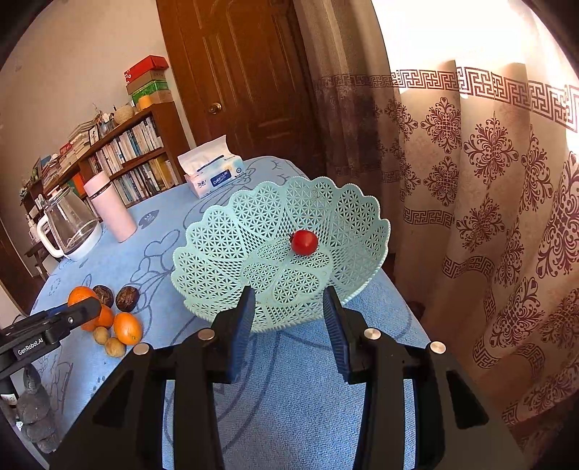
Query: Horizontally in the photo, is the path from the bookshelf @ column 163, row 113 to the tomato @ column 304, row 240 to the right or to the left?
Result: right
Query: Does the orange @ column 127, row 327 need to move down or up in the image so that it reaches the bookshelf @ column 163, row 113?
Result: up
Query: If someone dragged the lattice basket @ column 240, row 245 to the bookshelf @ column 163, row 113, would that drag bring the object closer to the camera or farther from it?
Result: farther
